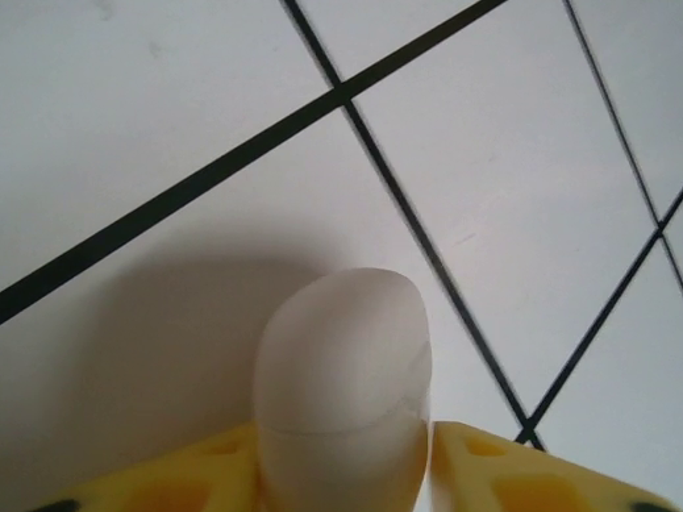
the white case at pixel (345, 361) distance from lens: 6.8 cm.
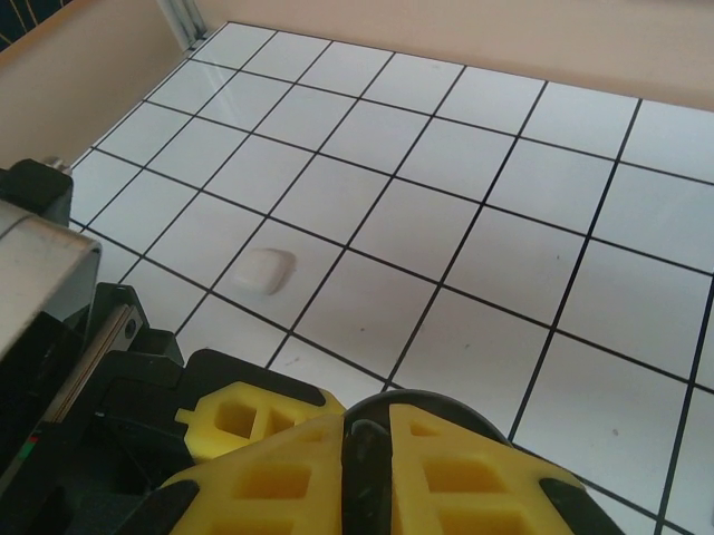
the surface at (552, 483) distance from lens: 6.1 cm.
